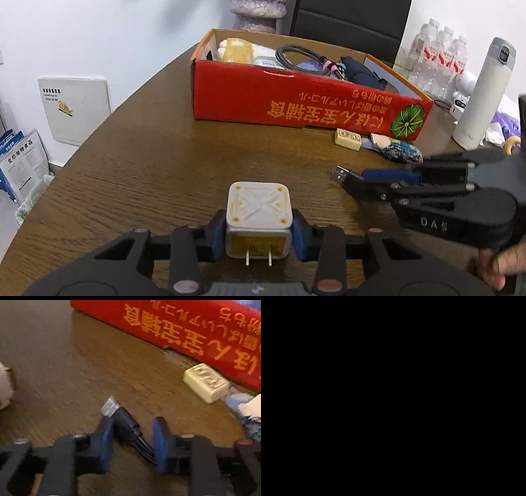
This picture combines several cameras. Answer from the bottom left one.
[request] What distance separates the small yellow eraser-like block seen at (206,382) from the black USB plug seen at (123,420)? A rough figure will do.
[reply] 0.07 meters
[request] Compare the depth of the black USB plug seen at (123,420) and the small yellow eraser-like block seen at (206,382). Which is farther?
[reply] the small yellow eraser-like block
